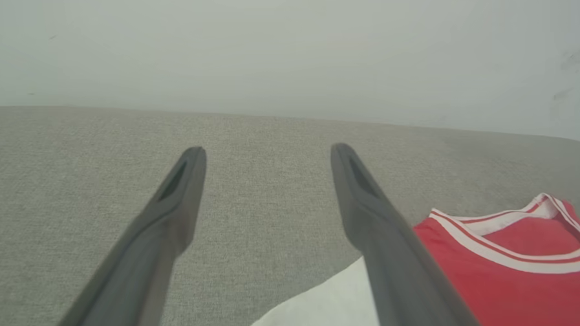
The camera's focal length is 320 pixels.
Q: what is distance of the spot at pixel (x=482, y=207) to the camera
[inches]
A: It's 13.5 in away.
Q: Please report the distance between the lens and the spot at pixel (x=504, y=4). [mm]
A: It's about 572 mm away.
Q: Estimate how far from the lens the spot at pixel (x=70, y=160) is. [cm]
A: Around 31.6 cm.
